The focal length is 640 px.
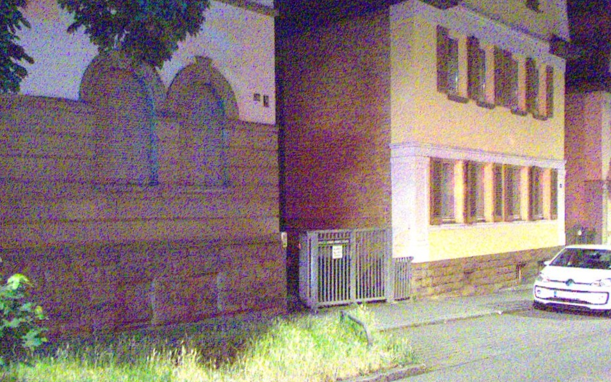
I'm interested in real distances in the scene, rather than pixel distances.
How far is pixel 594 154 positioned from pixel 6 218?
23343mm

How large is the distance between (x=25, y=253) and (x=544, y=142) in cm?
1737

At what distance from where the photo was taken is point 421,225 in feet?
51.1

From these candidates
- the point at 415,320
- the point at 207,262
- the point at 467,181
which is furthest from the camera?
the point at 467,181

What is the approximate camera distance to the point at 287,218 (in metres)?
17.8

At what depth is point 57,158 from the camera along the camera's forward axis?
8.13m

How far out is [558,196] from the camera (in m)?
21.9

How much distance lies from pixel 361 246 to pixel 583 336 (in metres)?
6.15

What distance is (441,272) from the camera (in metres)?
16.1

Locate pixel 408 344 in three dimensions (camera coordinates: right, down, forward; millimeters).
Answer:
(1421, 2097, 9331)

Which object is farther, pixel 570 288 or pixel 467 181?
pixel 467 181

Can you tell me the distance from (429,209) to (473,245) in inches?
94.6

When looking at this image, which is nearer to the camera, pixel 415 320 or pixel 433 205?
pixel 415 320

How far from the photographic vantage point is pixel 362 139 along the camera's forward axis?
16.4 m

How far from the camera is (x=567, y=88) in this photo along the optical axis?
22768 mm

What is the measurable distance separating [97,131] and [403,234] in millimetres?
8760

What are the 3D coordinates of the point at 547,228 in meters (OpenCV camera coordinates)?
(7.27, 1.16, 21.42)

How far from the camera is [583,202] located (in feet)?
86.0

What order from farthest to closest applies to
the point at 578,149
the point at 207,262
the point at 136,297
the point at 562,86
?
the point at 578,149, the point at 562,86, the point at 207,262, the point at 136,297

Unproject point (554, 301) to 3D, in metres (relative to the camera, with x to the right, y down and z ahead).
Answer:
(5.31, 2.35, 15.09)

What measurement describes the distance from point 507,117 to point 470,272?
455 cm

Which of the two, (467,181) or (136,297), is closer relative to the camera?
(136,297)

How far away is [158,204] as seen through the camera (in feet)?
31.1
